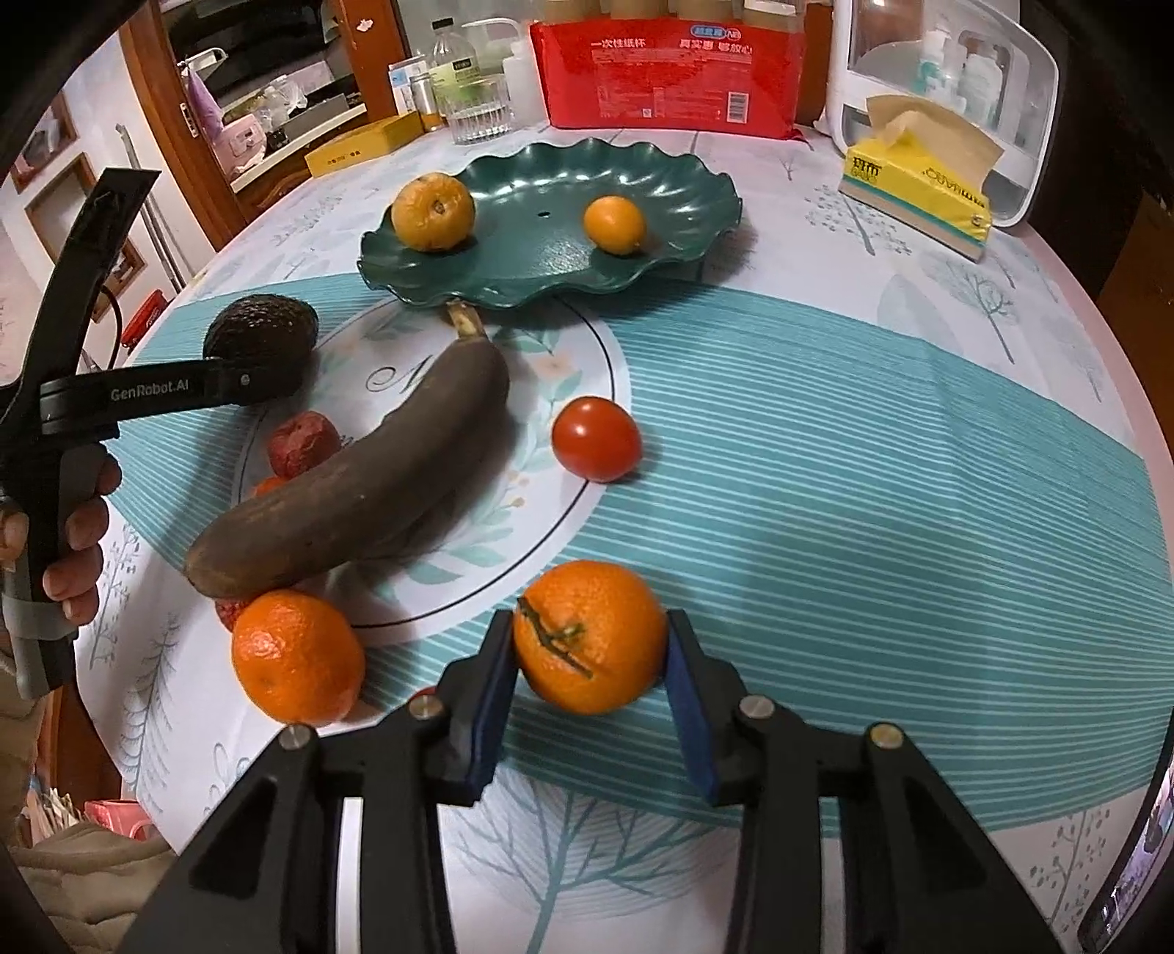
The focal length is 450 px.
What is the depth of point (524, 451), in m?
0.167
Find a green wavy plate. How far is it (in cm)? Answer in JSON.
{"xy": [661, 184], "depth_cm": 25.4}
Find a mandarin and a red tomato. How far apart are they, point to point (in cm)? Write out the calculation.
Mandarin: at (589, 635), depth ≈ 10.2 cm
Red tomato: at (596, 439), depth ≈ 14.0 cm
Offset in the image plane ≈ 5.1 cm
Depth offset = 14.0 - 10.2 = 3.8 cm
Distance = sqrt(offset in the image plane^2 + depth offset^2) = sqrt(5.1^2 + 3.8^2) = 6.4 cm
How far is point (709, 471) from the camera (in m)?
0.155
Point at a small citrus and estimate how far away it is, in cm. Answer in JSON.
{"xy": [615, 224], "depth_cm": 19.8}
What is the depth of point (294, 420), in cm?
15.7
